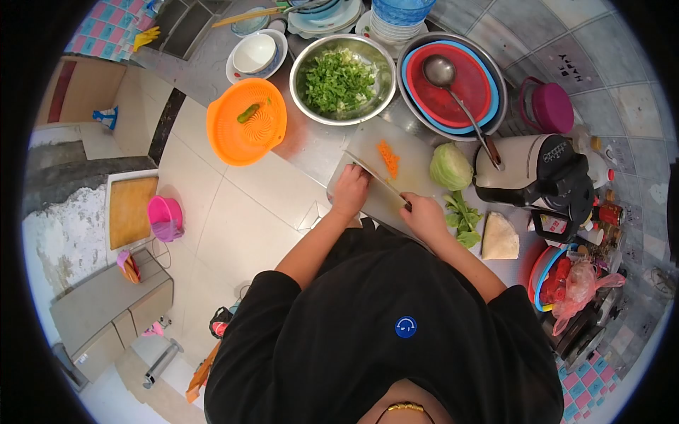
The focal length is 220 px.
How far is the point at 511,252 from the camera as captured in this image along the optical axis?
1.937 ft

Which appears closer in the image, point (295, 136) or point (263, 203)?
point (295, 136)

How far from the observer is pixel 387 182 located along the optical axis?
54.1cm

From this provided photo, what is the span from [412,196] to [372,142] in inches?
7.74

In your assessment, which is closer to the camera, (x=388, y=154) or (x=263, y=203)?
(x=388, y=154)

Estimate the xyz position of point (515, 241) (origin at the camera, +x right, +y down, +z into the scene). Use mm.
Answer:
(542, 95, 581)

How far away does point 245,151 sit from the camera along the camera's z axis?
0.50m

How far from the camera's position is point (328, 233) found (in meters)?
0.46

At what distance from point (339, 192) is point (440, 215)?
224mm

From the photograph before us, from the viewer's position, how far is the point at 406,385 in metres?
0.16

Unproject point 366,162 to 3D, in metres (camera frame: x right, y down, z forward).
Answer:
(0.030, -0.129, 0.538)

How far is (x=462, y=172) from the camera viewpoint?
1.533ft

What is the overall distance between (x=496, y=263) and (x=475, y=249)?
10.7cm

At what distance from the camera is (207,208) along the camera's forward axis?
4.769 feet

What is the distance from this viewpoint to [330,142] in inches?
21.92

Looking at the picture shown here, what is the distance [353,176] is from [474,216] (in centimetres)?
36.8

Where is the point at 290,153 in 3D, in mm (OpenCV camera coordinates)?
(-180, -168, 577)

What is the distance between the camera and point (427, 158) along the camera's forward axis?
56.8 centimetres

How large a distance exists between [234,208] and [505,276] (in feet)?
5.56

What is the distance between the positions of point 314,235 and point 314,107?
0.32 m
